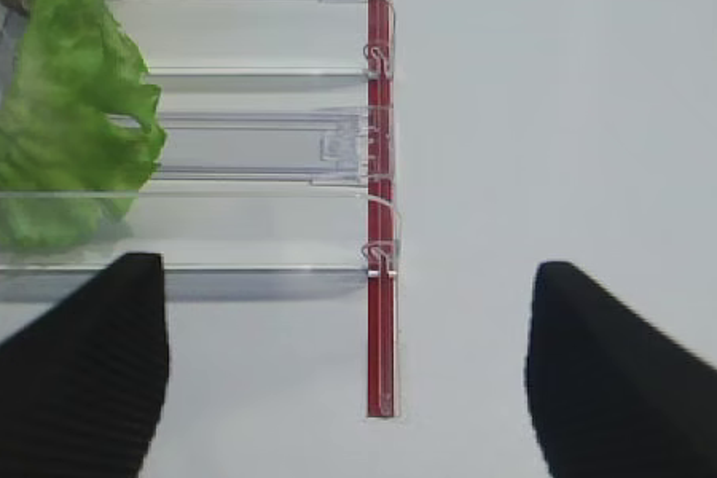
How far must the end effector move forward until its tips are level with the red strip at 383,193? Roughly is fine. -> around 20 centimetres
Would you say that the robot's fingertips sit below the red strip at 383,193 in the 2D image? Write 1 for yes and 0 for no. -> 1
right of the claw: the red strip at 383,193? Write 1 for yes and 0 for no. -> 1
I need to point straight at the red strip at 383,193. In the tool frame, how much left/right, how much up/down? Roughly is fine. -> right by 1 centimetre / down by 8 centimetres
